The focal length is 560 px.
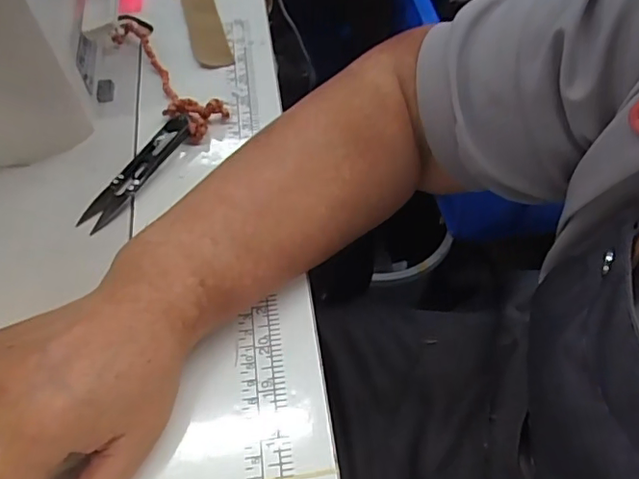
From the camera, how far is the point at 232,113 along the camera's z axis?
415 mm

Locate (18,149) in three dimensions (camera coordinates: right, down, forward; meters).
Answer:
(-0.206, -0.062, 0.387)

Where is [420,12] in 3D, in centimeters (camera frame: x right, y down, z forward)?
(12.9, -29.0, 72.3)

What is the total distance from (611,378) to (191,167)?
284mm

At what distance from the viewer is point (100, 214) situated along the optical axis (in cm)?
36.9

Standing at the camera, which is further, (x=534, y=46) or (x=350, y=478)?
(x=350, y=478)

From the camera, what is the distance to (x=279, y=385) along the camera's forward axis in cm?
30.2

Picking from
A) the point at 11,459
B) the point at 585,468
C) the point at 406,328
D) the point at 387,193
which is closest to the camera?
the point at 11,459

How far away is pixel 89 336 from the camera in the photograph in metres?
0.27

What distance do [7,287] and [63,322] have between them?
0.10 meters

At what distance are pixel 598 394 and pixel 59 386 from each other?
232mm

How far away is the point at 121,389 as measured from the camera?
25.6cm

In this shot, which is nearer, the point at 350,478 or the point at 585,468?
the point at 585,468

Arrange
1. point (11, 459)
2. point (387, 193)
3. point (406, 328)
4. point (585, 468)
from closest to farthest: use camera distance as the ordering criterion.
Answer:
point (11, 459), point (585, 468), point (387, 193), point (406, 328)

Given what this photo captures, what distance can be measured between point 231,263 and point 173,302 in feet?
0.12

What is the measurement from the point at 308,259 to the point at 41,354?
0.471ft

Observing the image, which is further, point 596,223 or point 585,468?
point 596,223

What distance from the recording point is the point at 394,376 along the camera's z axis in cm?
48.7

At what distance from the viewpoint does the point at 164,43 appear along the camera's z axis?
464 mm

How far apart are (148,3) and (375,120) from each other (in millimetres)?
283

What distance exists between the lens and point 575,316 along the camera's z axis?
10.76 inches

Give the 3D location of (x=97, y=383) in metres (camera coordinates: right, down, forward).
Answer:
(-0.099, 0.064, 0.251)

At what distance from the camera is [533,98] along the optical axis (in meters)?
0.29
